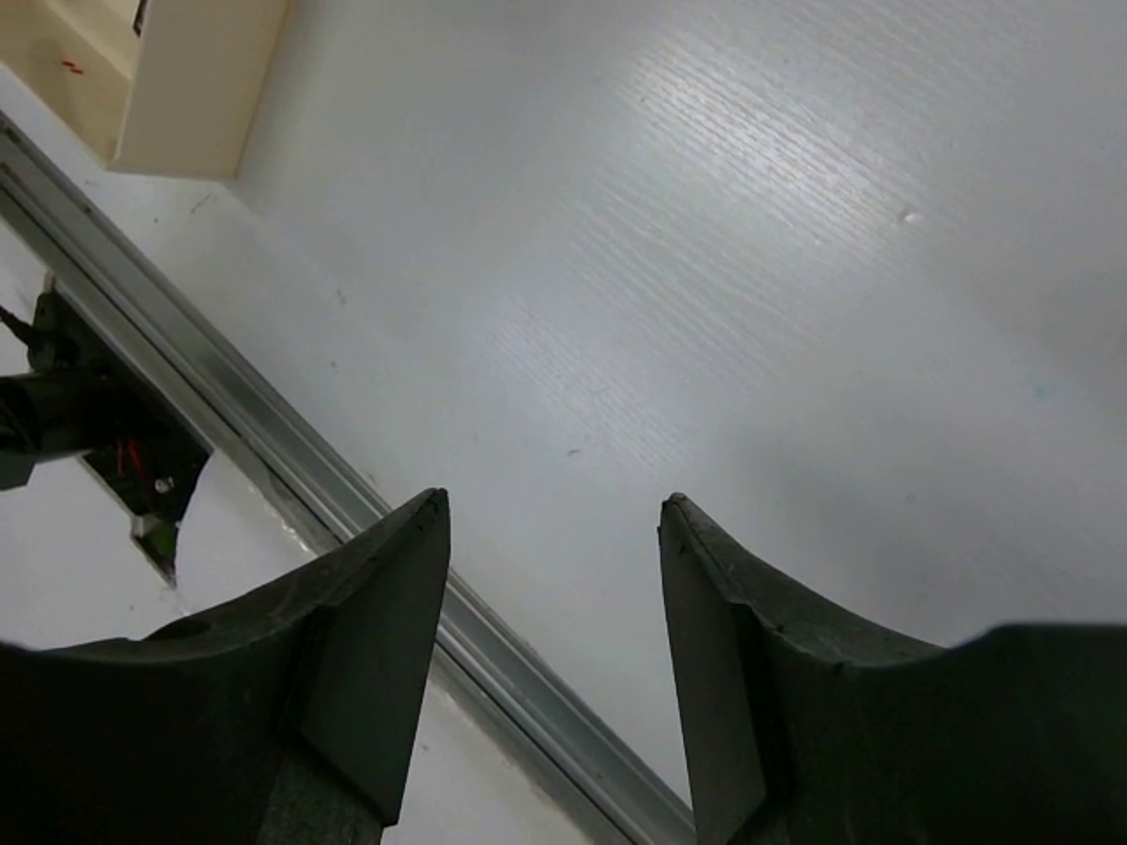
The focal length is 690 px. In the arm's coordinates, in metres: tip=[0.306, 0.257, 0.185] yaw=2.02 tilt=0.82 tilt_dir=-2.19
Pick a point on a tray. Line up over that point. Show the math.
Tray: at (185, 80)
Spot straight below the gripper: (749, 401)
Gap right in the image ≈ -0.277 m
Gap up in the image ≈ 0.153 m
Image right, in the arm's axes = (cos(yaw), sin(yaw)) = (cos(2.02), sin(2.02)) = (-0.434, 0.901)
Image up, in the arm's axes = (-sin(yaw), cos(yaw)) = (-0.901, -0.434)
Move = gap right × image right + gap up × image up = -0.277 × (-0.434, 0.901) + 0.153 × (-0.901, -0.434) = (-0.018, -0.316) m
New position = tip + move = (0.306, 0.257) + (-0.018, -0.316) = (0.288, -0.059) m
Length of the move = √((-0.018)² + (-0.316)²) = 0.317 m
Lined up before moving (within 0.02 m)? 0.317 ≥ 0.02, so no
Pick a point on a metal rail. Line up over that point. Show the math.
Metal rail: at (337, 495)
Spot straight below the gripper: (749, 401)
Gap right in the image ≈ -0.252 m
Gap up in the image ≈ -0.077 m
Image right, in the arm's axes = (cos(yaw), sin(yaw)) = (cos(2.02), sin(2.02)) = (-0.434, 0.901)
Image up, in the arm's axes = (-sin(yaw), cos(yaw)) = (-0.901, -0.434)
Move = gap right × image right + gap up × image up = -0.252 × (-0.434, 0.901) + (-0.077) × (-0.901, -0.434) = (0.179, -0.194) m
New position = tip + move = (0.306, 0.257) + (0.179, -0.194) = (0.485, 0.063) m
Length of the move = √(0.179² + (-0.194)²) = 0.264 m
Lined up before moving (within 0.02 m)? 0.264 ≥ 0.02, so no
